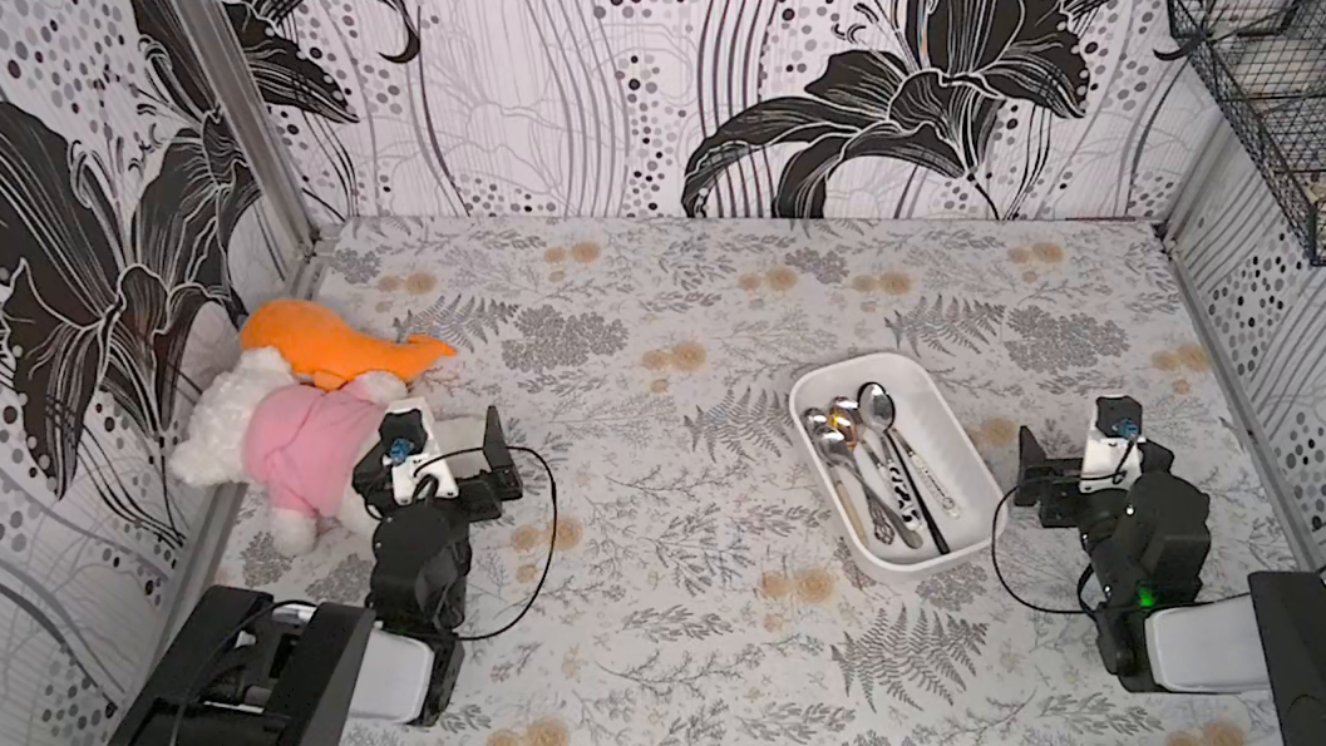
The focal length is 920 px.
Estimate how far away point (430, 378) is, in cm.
108.8
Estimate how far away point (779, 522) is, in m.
0.966
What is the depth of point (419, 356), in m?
1.088
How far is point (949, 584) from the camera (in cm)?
91.7
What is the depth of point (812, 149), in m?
1.194
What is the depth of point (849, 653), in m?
0.878
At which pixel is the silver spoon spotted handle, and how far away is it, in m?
(900, 493), 0.958 m
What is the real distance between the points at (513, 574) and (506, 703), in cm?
12.6
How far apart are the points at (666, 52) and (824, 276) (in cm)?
34.8
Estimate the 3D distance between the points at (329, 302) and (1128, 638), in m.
0.972
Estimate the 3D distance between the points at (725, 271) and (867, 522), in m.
0.388
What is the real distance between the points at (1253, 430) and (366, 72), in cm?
113.5
